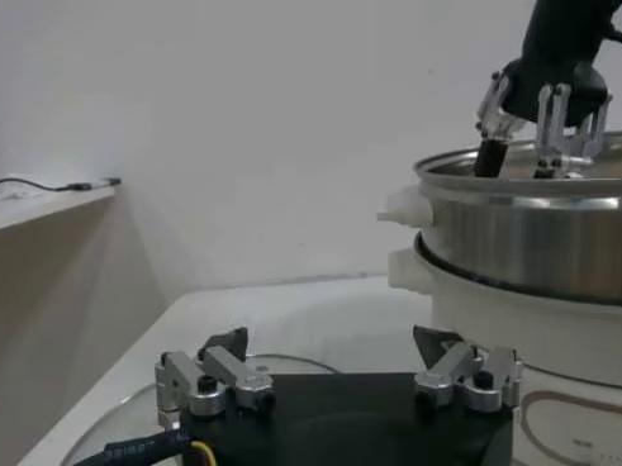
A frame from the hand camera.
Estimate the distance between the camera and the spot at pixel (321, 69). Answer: 64.7 cm
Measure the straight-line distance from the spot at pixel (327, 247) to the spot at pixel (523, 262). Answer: 48.0 cm
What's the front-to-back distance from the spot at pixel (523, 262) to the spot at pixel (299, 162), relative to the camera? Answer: 43.7 cm
